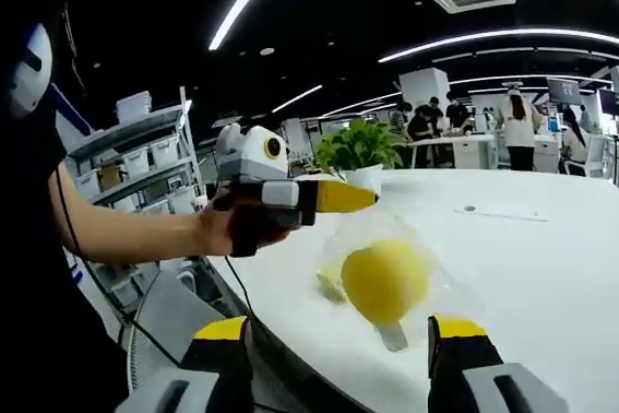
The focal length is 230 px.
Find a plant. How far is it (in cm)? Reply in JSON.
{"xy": [361, 145], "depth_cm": 79.2}
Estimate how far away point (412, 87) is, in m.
5.060
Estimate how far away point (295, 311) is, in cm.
37.6
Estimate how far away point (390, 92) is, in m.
5.428
